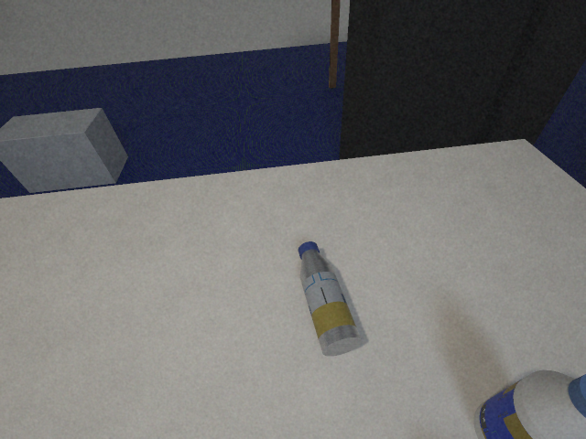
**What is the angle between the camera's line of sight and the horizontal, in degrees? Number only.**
46

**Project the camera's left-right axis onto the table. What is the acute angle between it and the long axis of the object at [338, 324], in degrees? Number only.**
77

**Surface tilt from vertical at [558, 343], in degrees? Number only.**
90

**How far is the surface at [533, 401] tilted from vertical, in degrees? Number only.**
31

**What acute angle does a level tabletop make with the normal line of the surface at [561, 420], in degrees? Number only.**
31

